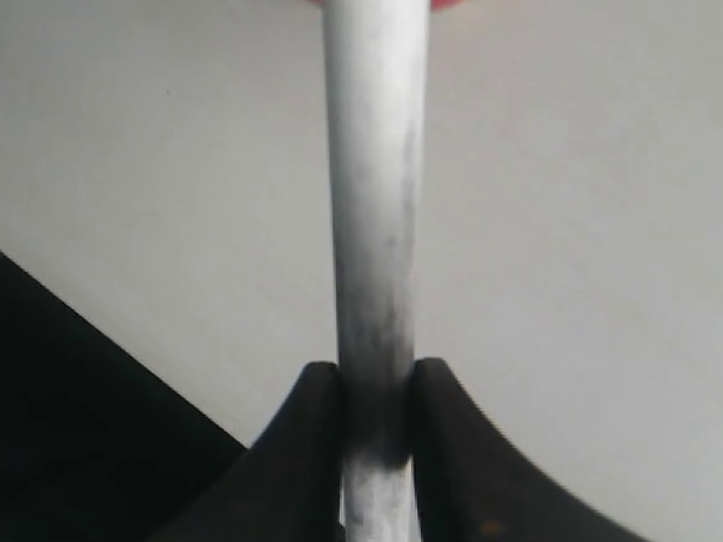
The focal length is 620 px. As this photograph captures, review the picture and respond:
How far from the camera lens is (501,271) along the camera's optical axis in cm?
28.7

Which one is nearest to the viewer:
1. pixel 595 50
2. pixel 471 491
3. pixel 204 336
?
pixel 471 491

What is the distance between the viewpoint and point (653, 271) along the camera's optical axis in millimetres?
275

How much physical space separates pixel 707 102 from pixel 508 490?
0.25 m

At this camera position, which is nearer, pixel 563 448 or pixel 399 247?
pixel 399 247

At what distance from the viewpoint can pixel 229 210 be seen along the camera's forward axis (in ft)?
1.01

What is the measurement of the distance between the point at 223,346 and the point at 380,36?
10.20 inches

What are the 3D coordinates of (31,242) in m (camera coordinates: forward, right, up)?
(0.329, -0.174, 0.015)

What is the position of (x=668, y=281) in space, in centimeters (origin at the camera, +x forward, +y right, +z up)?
(27.4, 13.5, -0.4)

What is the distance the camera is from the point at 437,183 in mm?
287

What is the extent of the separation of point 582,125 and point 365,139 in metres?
0.22

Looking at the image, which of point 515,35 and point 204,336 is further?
point 204,336

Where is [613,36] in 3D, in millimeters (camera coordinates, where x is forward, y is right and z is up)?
(267, 111, 103)

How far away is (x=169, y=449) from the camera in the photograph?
1.099 ft

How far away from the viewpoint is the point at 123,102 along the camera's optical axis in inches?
12.23

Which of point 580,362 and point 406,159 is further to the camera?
point 580,362

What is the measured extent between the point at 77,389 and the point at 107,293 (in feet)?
0.19

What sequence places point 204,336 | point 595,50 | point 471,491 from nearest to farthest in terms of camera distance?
point 471,491 < point 595,50 < point 204,336

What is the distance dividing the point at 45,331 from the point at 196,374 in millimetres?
89

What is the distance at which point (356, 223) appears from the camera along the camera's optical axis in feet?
0.29

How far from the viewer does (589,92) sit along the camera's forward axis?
271 millimetres

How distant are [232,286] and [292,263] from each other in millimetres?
34

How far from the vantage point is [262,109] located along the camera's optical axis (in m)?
0.30
